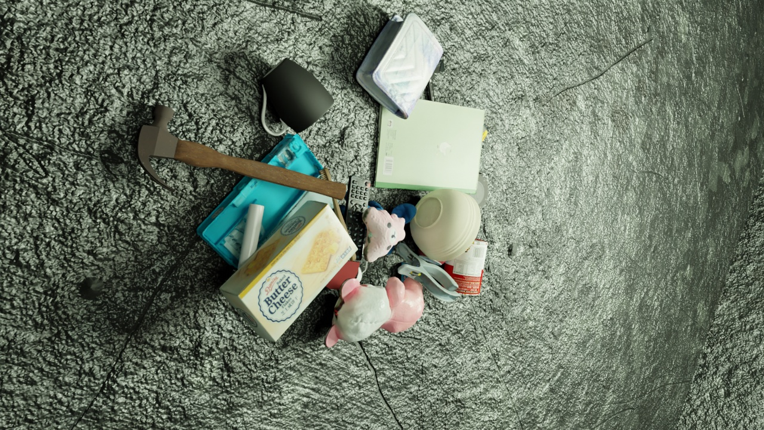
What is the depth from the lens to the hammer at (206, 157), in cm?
84.0
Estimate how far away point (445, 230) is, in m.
1.044
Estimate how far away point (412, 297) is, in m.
1.122
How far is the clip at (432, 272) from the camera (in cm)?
108.1
